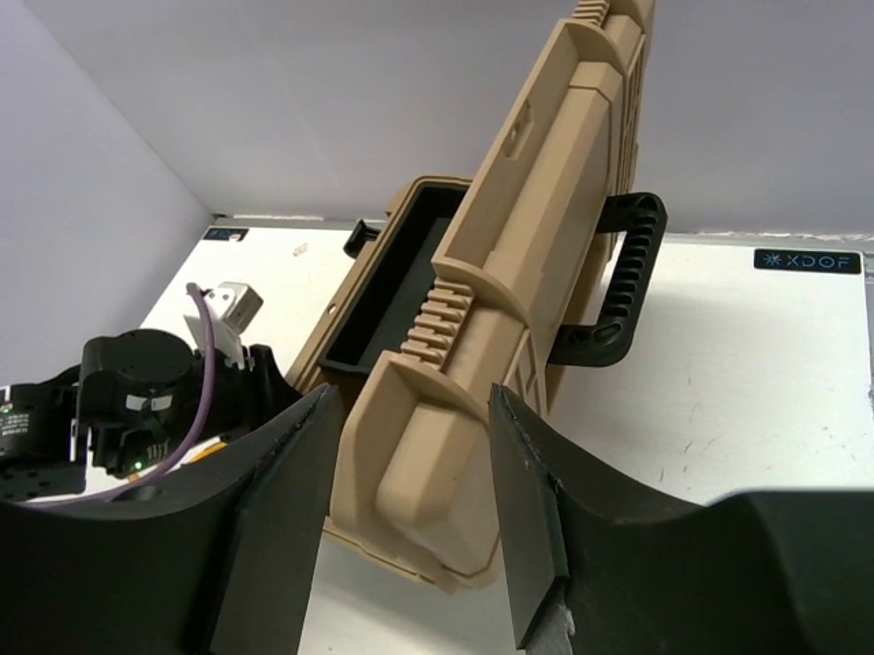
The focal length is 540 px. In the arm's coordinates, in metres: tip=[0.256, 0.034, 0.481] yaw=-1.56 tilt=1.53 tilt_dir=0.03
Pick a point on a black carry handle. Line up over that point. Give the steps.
Black carry handle: pixel (598, 344)
Spot straight below the gripper: (576, 634)
Offset right in the picture: about 0.059 m
Offset up in the picture: about 0.119 m
Picture right, in the arm's axes = (cos(yaw), sin(yaw)) = (cos(-1.56), sin(-1.56)) = (0.011, -1.000)
Picture up, in the arm's axes = (-sin(yaw), cos(yaw)) = (1.000, 0.011)
Move = offset right * picture right + offset up * picture up = 0.059 * (0.011, -1.000) + 0.119 * (1.000, 0.011) = (0.120, -0.058) m
New position = tip + move = (0.256, 0.034) + (0.120, -0.058) = (0.376, -0.024) m
Length of the move = sqrt(0.120^2 + (-0.058)^2) = 0.133 m
Lined up already (within 0.02 m)? 0.133 >= 0.02, so no
